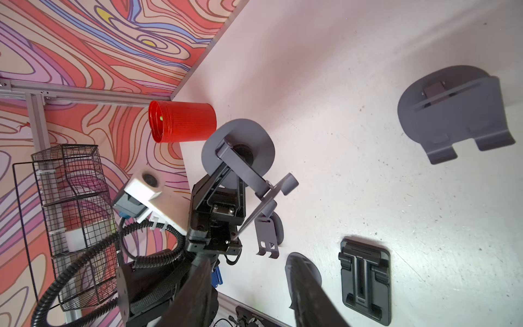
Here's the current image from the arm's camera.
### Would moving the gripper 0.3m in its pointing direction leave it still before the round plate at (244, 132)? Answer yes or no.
No

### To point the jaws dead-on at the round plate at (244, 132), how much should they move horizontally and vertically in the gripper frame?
Shift it 0.011m left and 0.025m up.

